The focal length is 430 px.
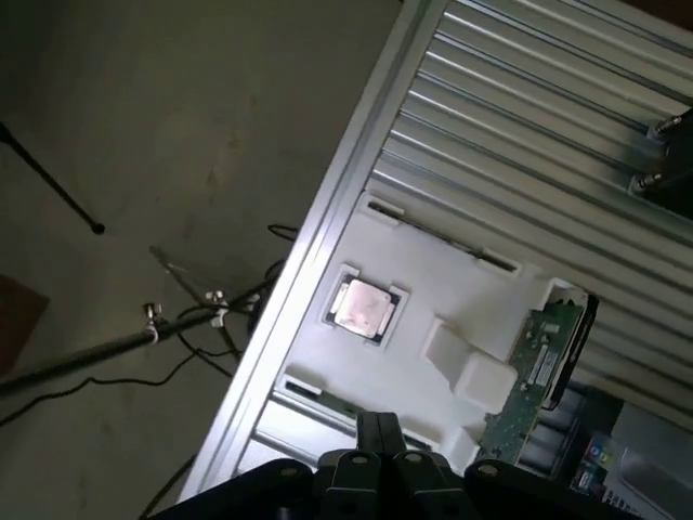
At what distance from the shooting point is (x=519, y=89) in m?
0.387

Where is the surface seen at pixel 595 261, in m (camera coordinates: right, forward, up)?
(0.228, 0.386, 0.003)

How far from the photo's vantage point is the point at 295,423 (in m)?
0.387

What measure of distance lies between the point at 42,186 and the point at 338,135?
910 millimetres

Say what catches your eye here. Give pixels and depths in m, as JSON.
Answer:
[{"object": "ram", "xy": [538, 369], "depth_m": 0.320}, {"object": "square processor chip", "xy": [367, 310], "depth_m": 0.366}, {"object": "white holder", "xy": [433, 271], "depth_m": 0.379}]

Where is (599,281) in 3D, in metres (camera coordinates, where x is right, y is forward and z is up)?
(0.232, 0.387, -0.015)

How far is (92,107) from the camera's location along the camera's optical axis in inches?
50.69

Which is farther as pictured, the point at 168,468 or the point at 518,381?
the point at 168,468

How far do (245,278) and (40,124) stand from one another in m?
0.795

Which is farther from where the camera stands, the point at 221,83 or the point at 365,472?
the point at 221,83

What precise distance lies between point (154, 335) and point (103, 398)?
2.897ft

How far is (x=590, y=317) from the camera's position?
0.306 metres

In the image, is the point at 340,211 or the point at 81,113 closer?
the point at 340,211

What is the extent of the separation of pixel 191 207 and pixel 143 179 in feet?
0.567

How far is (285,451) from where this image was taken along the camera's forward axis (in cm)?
38.6

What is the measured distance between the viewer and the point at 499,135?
0.388 m

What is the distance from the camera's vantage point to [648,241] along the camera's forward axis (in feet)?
1.266

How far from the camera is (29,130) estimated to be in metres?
1.285
